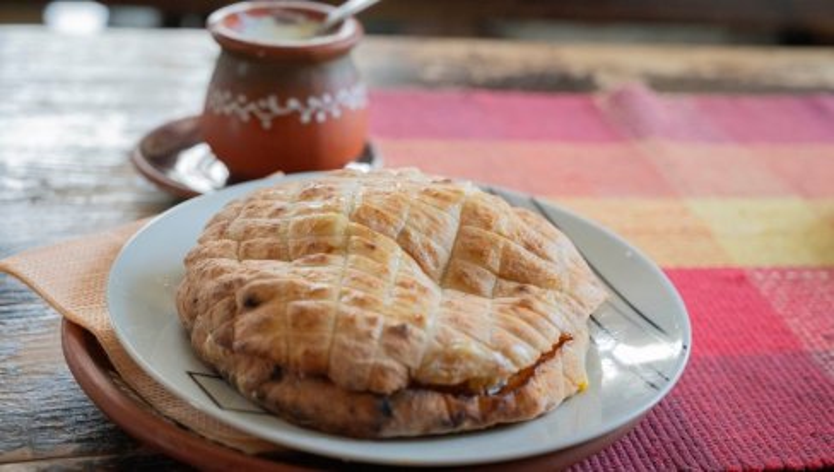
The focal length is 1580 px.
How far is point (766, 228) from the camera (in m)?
0.937
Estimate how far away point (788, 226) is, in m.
0.941
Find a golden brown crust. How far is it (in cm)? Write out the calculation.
Position in the image: (387, 301)
Edge pixels: (182, 284), (585, 318)
Size in the image = √((585 - 182)² + (318 - 284)²) = 404 px
Actual size ≈ 16.6 cm
Depth = focal length × actual size / size in the image = 1580 × 16.6 / 404 = 64.9 cm
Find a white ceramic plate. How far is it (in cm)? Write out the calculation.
Position in the image: (600, 411)
Edge pixels: (113, 324), (682, 365)
Size in the image = √((682 - 113)² + (365 - 324)²) = 570 px
Actual size ≈ 24.5 cm
Depth = focal length × actual size / size in the image = 1580 × 24.5 / 570 = 67.9 cm
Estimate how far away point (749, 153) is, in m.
1.065
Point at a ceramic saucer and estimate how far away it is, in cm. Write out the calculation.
Position in the image: (197, 159)
Edge pixels: (130, 158), (381, 163)
Size in the image = √((381 - 130)² + (163 - 158)²) = 251 px
Actual size ≈ 14.9 cm
Depth = focal length × actual size / size in the image = 1580 × 14.9 / 251 = 93.8 cm
